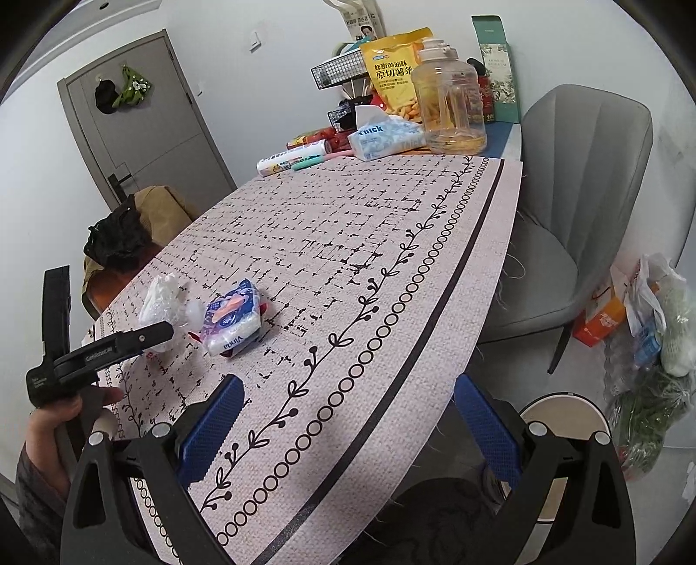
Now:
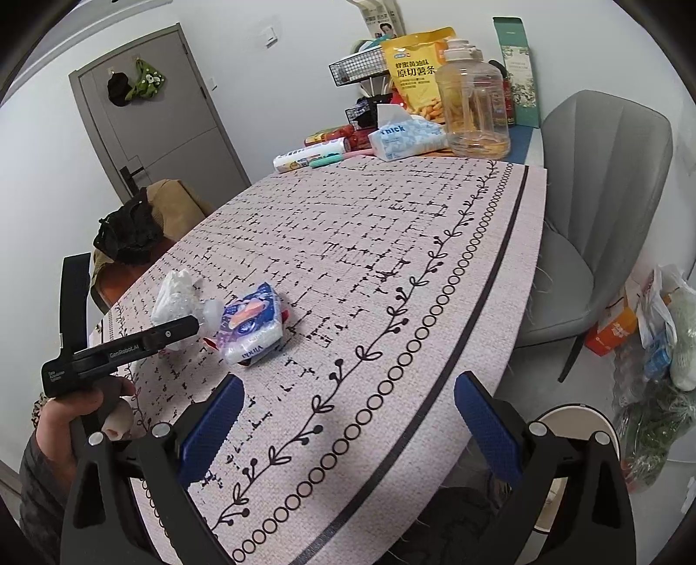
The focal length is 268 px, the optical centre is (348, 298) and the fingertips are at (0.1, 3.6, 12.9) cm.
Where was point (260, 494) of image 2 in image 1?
[241, 477]
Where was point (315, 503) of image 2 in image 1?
[292, 483]
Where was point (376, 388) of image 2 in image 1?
[348, 371]
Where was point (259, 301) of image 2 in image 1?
[239, 296]
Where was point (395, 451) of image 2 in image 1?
[365, 430]
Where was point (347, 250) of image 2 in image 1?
[324, 247]
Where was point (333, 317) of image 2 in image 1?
[309, 309]
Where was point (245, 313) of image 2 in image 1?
[226, 308]
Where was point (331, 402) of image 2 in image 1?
[306, 386]
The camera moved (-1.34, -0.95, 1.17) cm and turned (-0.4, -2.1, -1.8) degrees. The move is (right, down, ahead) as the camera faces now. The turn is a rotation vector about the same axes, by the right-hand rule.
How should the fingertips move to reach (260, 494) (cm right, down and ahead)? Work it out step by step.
Same point in image 1: (241, 477)
Lens distortion: too large to triangulate
Depth: about 12.9 cm
Right of the camera: about -5.6 cm
Down from the camera: about 12.4 cm
From the fingertips = (right, down, depth) - fingertips = (-5.6, 12.4, 12.9) - (0.1, 3.6, 12.9) = (-5.7, 8.8, 0.0) cm
Between the fingers? no
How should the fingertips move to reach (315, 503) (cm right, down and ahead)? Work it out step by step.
Same point in image 1: (292, 483)
Lens distortion: too large to triangulate
Depth: about 12.0 cm
Right of the camera: about -1.9 cm
Down from the camera: about 11.8 cm
From the fingertips = (right, down, depth) - fingertips = (-1.9, 11.8, 12.0) - (0.1, 3.6, 12.9) = (-2.0, 8.2, -0.9) cm
Between the fingers? no
